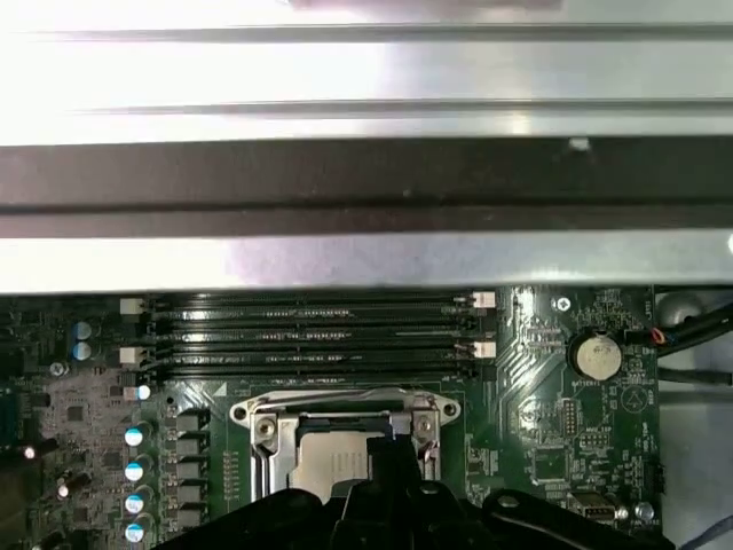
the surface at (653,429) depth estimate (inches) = 8.1
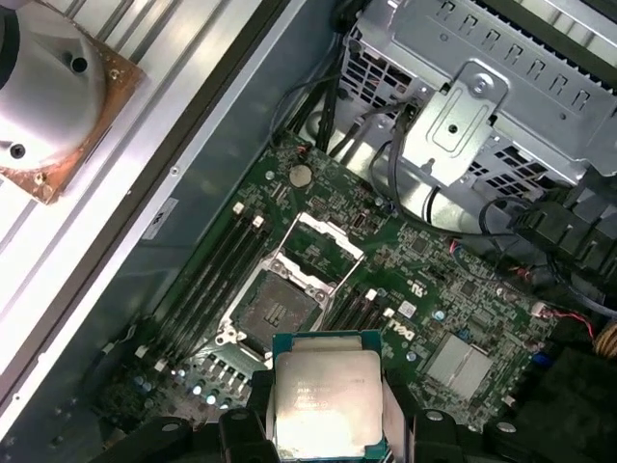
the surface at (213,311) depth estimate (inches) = 13.3
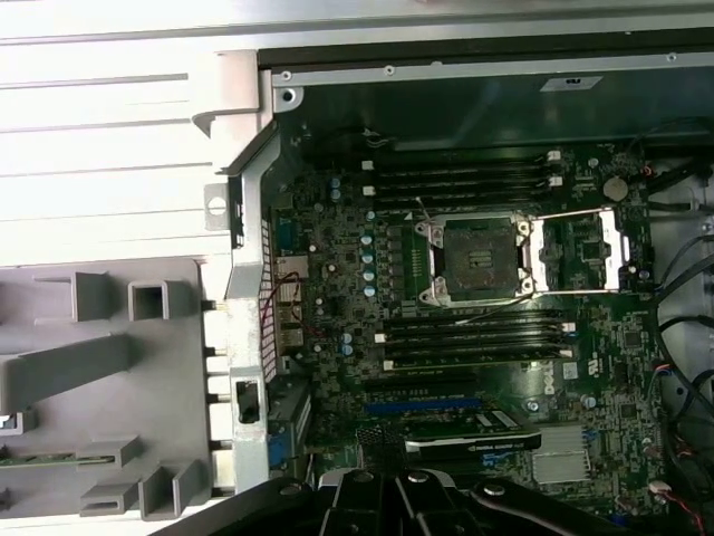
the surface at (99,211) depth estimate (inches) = 14.9
